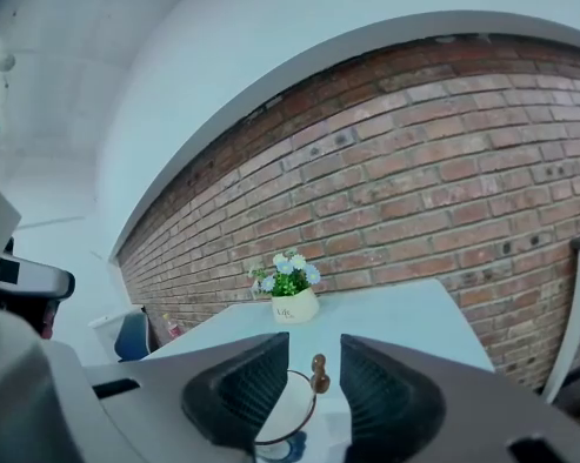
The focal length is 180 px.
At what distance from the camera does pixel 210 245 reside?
792 mm

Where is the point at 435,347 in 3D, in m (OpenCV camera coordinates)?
(0.217, 0.171, 0.179)

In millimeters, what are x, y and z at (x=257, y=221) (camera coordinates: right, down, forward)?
(-119, -37, 642)

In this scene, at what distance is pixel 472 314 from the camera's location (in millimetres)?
312

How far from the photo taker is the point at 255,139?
0.61m

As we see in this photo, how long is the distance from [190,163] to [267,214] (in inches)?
21.41

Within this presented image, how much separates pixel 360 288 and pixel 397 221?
220mm

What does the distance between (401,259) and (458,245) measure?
157mm

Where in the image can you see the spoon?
(319, 368)

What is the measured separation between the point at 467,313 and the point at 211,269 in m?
1.00

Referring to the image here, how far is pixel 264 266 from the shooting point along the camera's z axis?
646 mm

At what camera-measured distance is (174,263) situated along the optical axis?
1004mm

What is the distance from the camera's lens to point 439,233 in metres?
0.36

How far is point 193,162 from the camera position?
2.635 ft

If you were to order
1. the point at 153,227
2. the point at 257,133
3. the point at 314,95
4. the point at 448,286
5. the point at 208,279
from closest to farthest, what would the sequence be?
the point at 448,286 → the point at 314,95 → the point at 257,133 → the point at 208,279 → the point at 153,227

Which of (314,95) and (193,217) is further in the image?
(193,217)

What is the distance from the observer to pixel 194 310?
961mm

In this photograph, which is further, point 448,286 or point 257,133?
point 257,133
